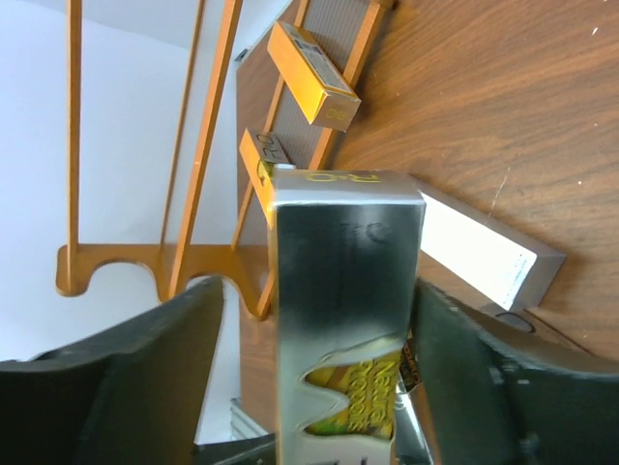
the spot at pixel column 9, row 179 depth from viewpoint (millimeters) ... 612
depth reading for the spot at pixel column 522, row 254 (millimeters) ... 244
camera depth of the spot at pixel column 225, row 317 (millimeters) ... 777
